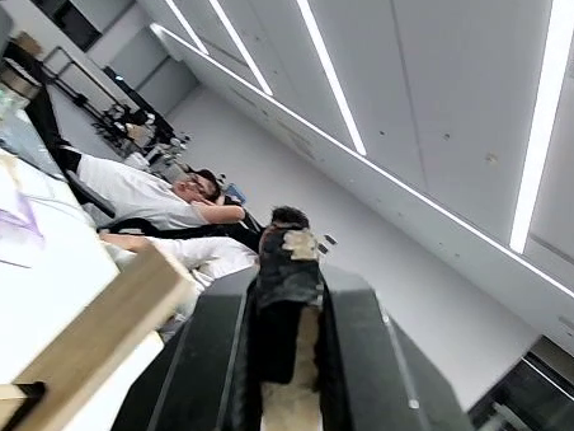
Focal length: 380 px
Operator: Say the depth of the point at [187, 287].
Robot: Estimated at 21.9 centimeters.
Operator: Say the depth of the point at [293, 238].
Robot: Estimated at 8.6 centimeters.
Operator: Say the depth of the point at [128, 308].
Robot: Estimated at 21.0 centimeters.
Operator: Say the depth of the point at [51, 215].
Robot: Estimated at 76.8 centimeters.
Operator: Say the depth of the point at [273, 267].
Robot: Estimated at 7.9 centimeters.
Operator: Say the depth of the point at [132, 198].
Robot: Estimated at 164.6 centimeters.
